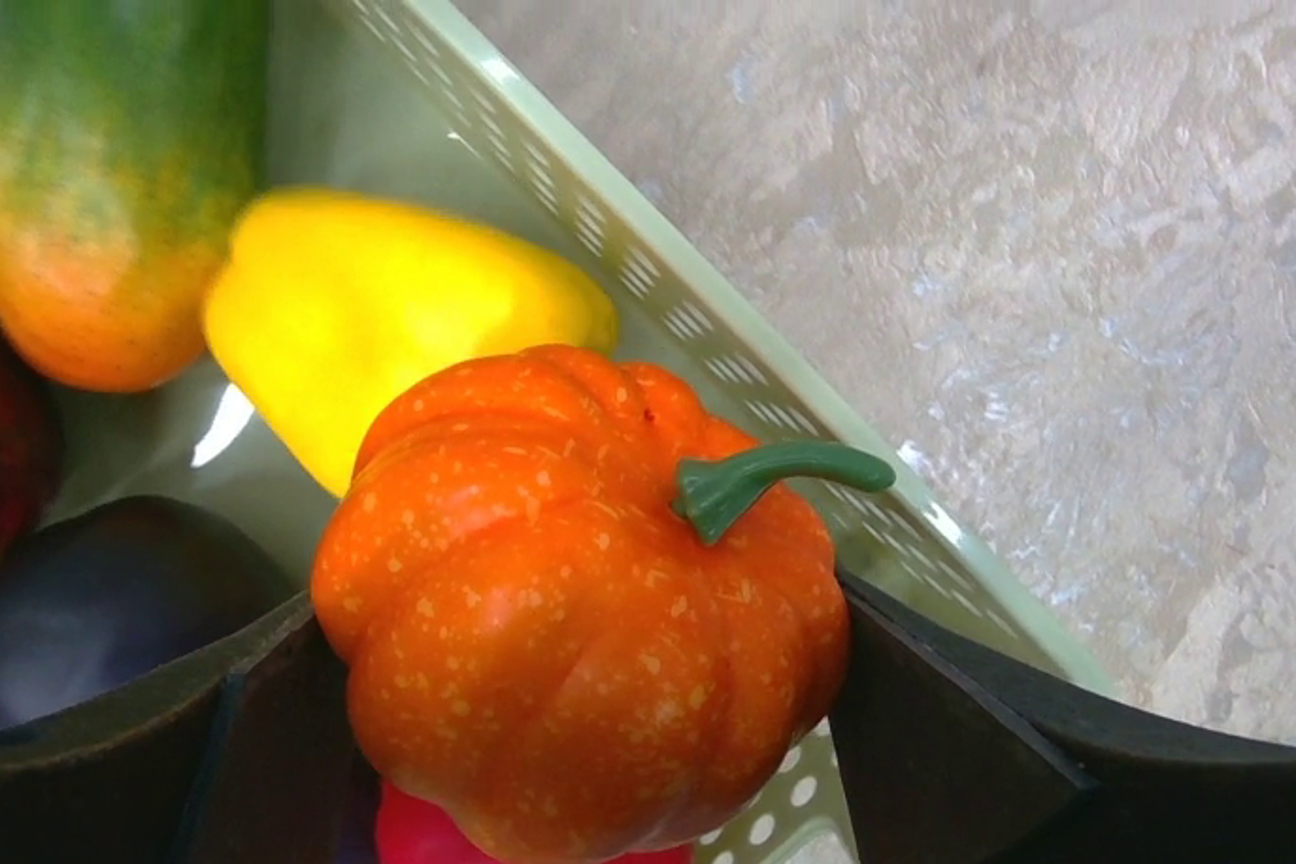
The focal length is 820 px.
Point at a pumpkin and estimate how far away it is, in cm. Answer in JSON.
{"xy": [580, 598], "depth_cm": 9.1}
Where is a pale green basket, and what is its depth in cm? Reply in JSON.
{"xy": [408, 114], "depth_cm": 22.0}
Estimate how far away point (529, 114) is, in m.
0.14
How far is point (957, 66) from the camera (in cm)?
22.0
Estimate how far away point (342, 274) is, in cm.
17.0
